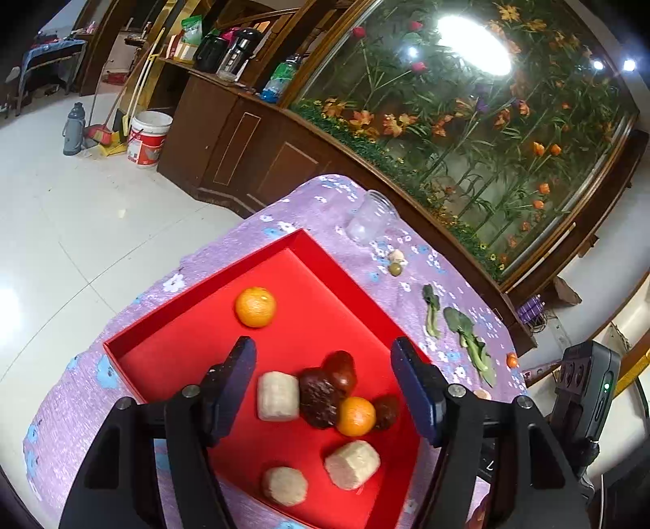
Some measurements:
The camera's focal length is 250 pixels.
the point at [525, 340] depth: 135.1 centimetres
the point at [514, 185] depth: 112.6 centimetres
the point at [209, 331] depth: 17.3 centimetres
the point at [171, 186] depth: 133.9 centimetres
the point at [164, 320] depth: 14.4 centimetres
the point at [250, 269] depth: 23.8 centimetres
